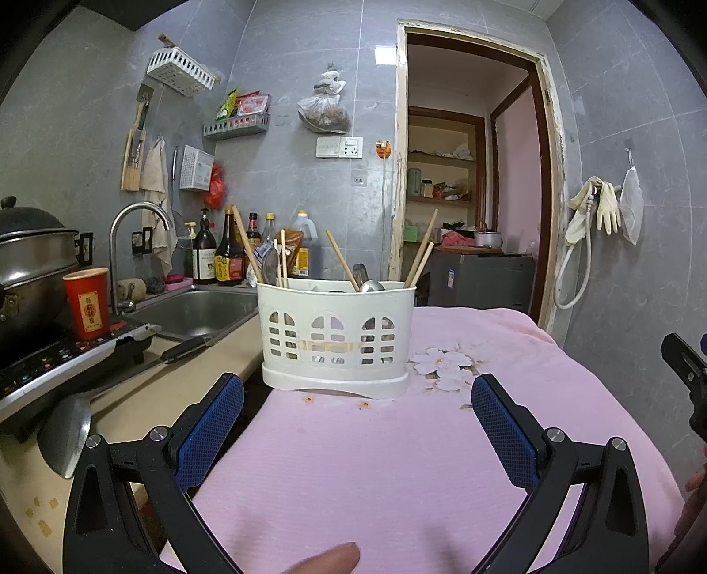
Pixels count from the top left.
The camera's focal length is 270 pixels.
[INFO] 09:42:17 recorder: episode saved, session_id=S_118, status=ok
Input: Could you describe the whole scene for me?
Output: This is a small kitchen with grey tiled walls, seen from between two black gripper jaws with blue pads. A counter with a sink, bottles, a stove and a large pot runs along the left, while a white utensil holder stands on a pink floral cloth in the middle. Behind it, an open door frame leads to another room with shelves, and gloves hang on the wall to the right.
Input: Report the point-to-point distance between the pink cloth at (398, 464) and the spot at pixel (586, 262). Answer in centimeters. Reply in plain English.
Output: That's roughly 116.7 cm.
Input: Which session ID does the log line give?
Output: The log line gives the session ID S_118.
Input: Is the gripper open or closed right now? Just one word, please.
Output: Open
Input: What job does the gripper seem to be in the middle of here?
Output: It seems to be about to handle the white utensil holder or the utensils in it, though nothing is in its grasp yet.
